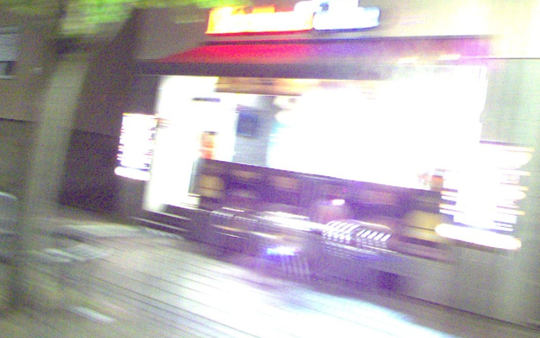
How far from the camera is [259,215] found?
29.0ft

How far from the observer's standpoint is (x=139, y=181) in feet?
35.7

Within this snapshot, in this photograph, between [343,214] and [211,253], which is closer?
[343,214]

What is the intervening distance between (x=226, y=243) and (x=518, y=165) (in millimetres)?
5141

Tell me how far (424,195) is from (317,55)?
242 centimetres

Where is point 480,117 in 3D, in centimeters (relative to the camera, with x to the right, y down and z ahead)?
(277, -65, 646)

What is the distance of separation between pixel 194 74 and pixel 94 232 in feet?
11.3

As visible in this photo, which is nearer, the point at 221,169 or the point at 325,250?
the point at 325,250

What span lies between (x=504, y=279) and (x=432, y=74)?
269 centimetres

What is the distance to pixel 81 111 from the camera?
567 inches

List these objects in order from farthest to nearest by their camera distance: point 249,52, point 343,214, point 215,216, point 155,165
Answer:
point 155,165 → point 215,216 → point 249,52 → point 343,214

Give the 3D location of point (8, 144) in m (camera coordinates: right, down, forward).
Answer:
(-6.51, -0.60, 14.30)

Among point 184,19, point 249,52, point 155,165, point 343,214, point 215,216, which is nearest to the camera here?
point 184,19

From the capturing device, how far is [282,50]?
8.07m

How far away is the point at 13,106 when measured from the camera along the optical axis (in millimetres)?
14197

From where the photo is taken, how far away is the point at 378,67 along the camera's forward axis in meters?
5.84

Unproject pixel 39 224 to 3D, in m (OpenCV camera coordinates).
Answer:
(-1.93, 0.46, 4.75)

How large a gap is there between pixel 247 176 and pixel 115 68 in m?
7.45

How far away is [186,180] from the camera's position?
11.1 metres

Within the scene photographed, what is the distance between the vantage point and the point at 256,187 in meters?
8.99

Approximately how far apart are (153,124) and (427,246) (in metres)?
6.17

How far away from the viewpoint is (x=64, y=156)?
14.1m

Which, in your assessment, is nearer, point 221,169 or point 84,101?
point 221,169
